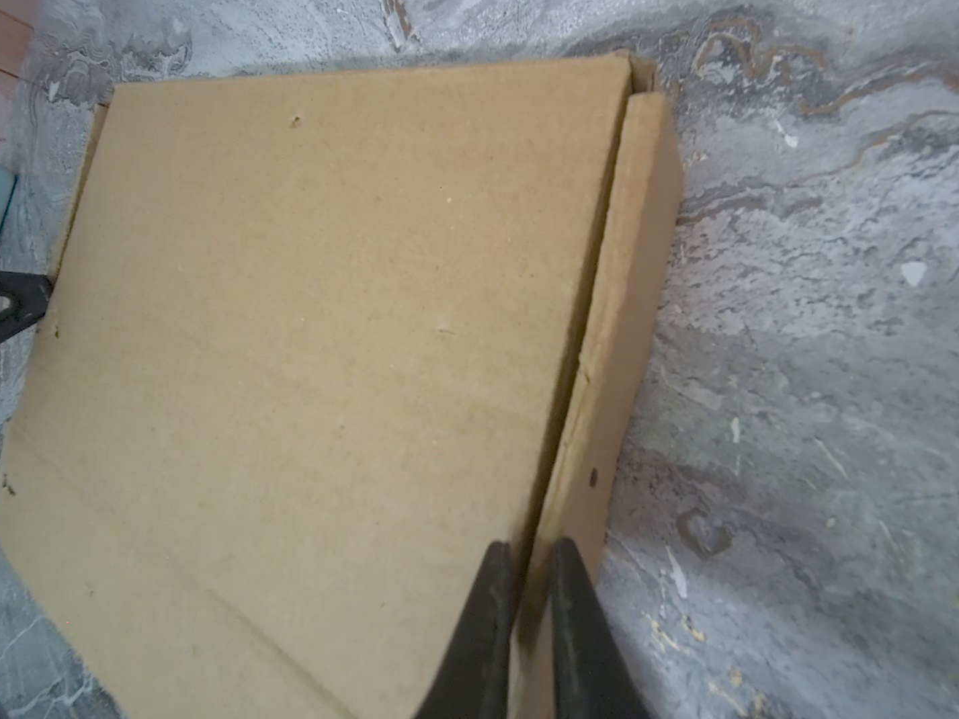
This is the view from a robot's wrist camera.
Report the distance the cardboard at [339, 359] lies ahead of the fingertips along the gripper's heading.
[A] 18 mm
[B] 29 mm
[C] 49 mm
[C] 49 mm
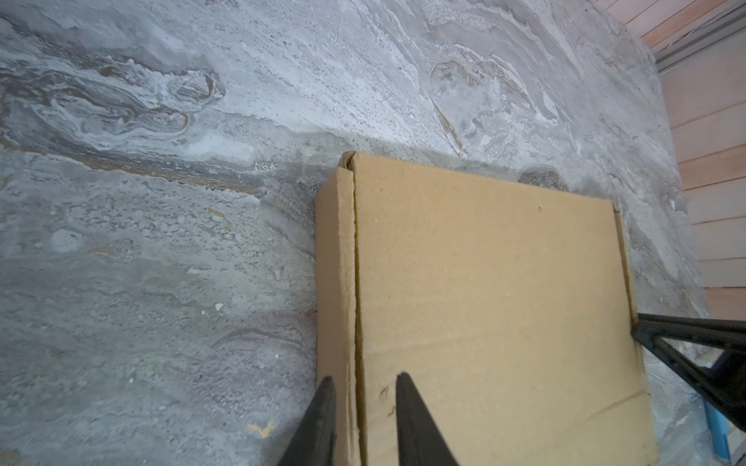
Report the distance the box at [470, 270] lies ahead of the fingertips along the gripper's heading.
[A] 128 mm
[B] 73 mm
[B] 73 mm
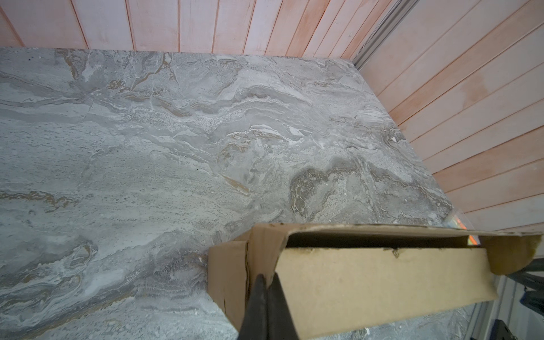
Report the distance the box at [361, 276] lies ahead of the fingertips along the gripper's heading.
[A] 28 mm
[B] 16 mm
[A] 28 mm
